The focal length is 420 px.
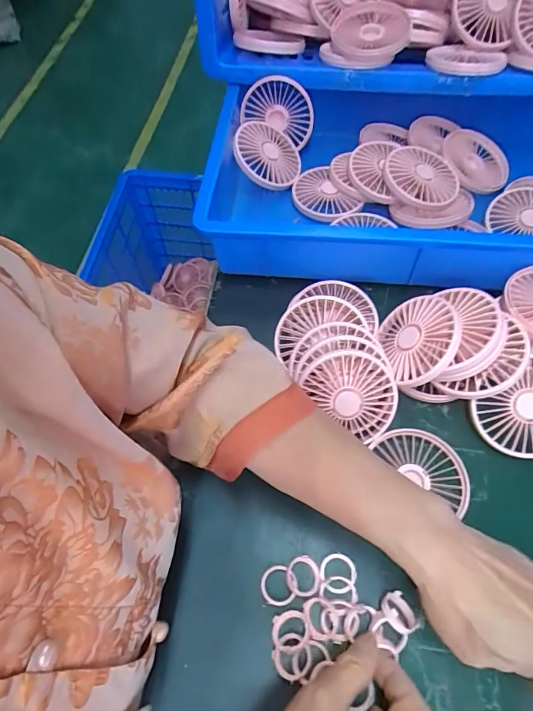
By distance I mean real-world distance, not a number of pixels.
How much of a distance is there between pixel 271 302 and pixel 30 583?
34.8 centimetres

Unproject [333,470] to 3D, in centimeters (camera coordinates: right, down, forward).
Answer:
(4.3, 7.4, 26.9)

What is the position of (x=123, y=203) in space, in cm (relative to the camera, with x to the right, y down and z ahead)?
(-36.3, -38.7, 109.4)

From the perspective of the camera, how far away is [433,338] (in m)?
0.362

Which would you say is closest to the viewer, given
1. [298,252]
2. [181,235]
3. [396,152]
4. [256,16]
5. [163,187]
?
[298,252]

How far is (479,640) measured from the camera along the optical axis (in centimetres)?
24.6

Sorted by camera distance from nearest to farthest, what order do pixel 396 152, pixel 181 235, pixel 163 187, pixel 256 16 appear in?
pixel 396 152 < pixel 256 16 < pixel 163 187 < pixel 181 235

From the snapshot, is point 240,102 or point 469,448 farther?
point 240,102

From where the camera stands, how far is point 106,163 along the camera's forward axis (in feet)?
5.493

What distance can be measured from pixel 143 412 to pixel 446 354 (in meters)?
0.242

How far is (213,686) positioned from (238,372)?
0.741ft

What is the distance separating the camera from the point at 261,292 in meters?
0.466

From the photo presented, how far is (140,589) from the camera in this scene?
220mm

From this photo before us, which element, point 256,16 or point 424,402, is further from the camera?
point 256,16

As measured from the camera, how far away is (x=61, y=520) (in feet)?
0.609

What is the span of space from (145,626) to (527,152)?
0.675 metres

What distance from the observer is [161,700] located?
0.294 m

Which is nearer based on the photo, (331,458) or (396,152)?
(331,458)

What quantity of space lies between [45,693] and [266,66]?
59.1 cm

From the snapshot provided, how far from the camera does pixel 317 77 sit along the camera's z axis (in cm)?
49.2

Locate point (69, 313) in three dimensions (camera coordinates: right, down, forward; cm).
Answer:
(-9.5, -2.0, 20.6)

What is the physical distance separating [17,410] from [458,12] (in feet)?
2.020

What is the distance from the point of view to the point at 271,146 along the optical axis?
513 millimetres
